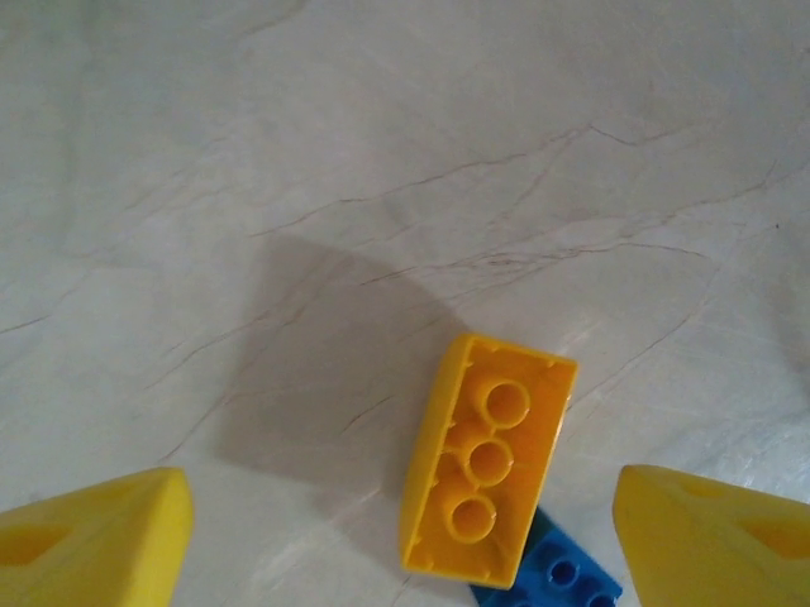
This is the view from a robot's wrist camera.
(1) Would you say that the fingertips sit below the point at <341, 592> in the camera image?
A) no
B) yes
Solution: A)
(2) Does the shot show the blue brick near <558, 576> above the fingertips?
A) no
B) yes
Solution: A)
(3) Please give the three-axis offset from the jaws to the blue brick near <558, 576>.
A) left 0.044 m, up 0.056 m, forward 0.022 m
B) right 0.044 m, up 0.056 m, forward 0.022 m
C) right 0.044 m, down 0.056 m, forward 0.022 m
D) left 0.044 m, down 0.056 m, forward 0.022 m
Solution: C)
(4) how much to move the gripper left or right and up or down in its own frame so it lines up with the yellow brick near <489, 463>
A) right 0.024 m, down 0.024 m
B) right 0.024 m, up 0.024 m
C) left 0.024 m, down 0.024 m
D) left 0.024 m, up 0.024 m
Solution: A)
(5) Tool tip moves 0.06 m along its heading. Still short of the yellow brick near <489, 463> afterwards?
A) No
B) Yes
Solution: A)
